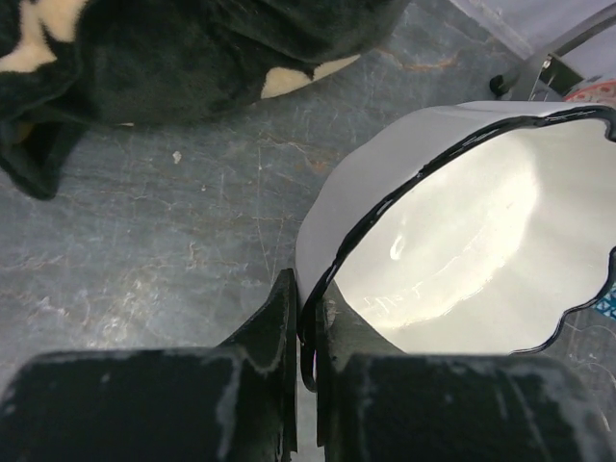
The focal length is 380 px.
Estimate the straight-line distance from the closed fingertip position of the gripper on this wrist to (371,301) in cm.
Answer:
4.4

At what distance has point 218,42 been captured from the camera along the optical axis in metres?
0.24

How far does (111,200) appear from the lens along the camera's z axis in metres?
0.30

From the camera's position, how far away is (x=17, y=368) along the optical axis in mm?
264

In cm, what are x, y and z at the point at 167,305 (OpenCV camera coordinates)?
(-11.7, 6.0, 29.9)

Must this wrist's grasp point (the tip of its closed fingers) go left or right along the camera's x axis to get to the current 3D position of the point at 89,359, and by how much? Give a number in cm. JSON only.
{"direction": "left", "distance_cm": 1.8}

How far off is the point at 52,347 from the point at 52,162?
0.460 feet

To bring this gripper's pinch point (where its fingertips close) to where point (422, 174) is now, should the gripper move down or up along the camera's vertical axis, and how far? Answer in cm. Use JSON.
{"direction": "up", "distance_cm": 3.3}

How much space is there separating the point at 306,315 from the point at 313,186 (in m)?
0.25

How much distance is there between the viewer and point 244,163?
13.13 inches

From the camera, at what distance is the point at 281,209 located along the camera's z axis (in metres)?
0.34

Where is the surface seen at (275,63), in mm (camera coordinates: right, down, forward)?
(-27, -120, 268)

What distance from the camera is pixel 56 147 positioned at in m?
0.29

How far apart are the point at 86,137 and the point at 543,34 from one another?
482 millimetres

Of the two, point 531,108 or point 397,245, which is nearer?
point 531,108

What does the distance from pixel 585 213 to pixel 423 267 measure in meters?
0.07

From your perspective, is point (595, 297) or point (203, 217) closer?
point (595, 297)

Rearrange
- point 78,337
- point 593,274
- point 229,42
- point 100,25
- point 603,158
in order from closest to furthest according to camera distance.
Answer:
1. point 603,158
2. point 593,274
3. point 100,25
4. point 229,42
5. point 78,337

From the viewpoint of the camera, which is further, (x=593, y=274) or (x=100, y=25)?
(x=100, y=25)

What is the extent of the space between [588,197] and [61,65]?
0.28 meters

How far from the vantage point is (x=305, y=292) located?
113 millimetres

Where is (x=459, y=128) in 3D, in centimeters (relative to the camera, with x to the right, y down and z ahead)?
(3.8, -2.7, 9.8)

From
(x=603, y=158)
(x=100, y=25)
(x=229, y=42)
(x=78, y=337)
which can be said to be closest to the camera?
(x=603, y=158)

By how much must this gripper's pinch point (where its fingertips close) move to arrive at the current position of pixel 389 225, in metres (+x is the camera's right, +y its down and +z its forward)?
(0.036, -0.021, 0.017)

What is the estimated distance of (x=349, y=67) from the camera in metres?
0.38

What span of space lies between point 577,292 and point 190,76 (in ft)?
0.82

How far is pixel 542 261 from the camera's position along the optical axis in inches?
6.84
